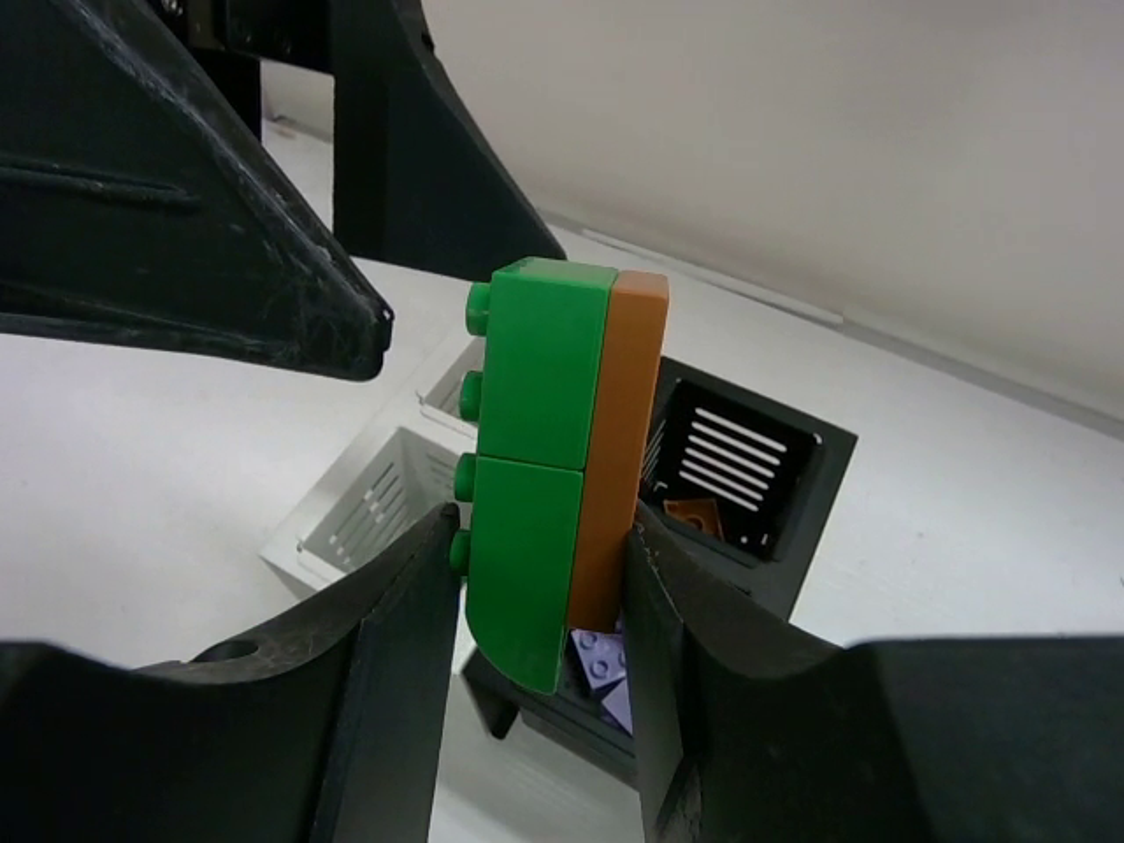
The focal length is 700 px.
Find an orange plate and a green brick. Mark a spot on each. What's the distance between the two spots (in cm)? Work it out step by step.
Orange plate: pixel (638, 299), depth ≈ 10.9 cm
Green brick: pixel (524, 504), depth ≈ 12.4 cm
Offset across the image ≈ 3.9 cm
Depth offset = 12.4 - 10.9 = 1.5 cm
Distance = √(offset across the image² + depth offset²) = √(3.9² + 1.5²) = 4.2 cm
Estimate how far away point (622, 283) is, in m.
0.112
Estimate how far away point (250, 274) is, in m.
0.107
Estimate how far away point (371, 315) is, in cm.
10.8
